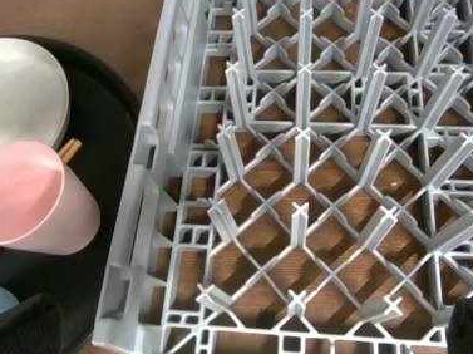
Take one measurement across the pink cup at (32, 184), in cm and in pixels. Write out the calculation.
Actual span ≈ 7.9 cm
Endpoints: (22, 249), (40, 143)
Apparent span = √((40 - 22)² + (249 - 143)²) = 108 px
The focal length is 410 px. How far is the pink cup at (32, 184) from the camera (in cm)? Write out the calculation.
Depth = focal length · actual span / apparent span = 410 · 7.9 / 108 = 30.0 cm
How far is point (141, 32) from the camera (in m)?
0.45
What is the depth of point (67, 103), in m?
0.39
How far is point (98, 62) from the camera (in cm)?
40.7
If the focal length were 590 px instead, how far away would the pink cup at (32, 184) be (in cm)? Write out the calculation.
Depth = focal length · actual span / apparent span = 590 · 7.9 / 108 = 43.2 cm
